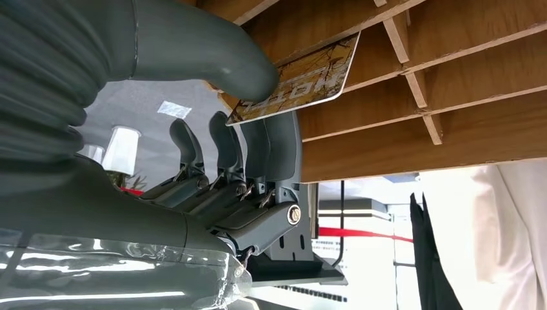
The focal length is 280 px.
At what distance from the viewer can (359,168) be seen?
0.665 ft

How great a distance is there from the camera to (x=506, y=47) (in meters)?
0.126

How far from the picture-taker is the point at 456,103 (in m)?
0.135

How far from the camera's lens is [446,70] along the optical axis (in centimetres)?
14.3

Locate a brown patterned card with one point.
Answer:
[303, 79]

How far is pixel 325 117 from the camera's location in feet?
0.663

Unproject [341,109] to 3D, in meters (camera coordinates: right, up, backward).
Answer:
(0.048, 0.034, -0.193)

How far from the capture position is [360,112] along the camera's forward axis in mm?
180

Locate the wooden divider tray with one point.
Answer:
[451, 84]

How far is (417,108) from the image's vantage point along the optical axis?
150mm

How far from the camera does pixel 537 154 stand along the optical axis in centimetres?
12.9

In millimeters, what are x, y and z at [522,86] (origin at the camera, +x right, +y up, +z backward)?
(106, 31, -117)
